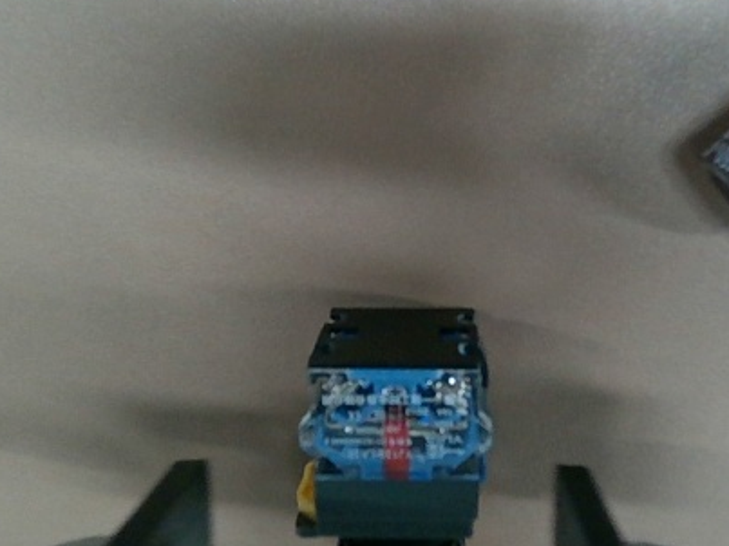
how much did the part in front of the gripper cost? Can't tell its price from a photo.
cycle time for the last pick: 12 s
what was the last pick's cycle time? 12 s
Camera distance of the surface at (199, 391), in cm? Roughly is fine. 17 centimetres.
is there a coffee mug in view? no, none in view
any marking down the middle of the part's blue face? a red stripe
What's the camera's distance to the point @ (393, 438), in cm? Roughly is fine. 13 centimetres.
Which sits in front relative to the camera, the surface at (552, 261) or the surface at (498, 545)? The surface at (552, 261).
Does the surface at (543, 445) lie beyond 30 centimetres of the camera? No.
